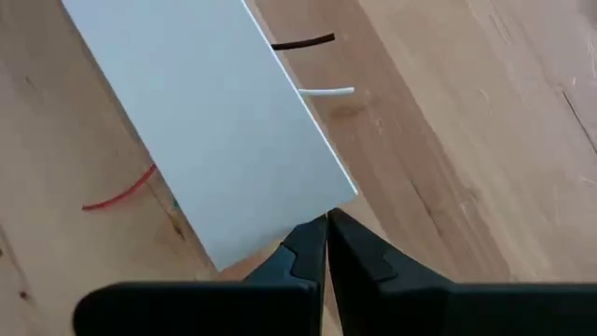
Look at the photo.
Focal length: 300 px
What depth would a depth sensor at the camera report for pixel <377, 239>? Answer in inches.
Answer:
3.0 inches
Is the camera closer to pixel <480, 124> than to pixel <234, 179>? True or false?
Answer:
false
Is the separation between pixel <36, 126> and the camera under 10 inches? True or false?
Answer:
true
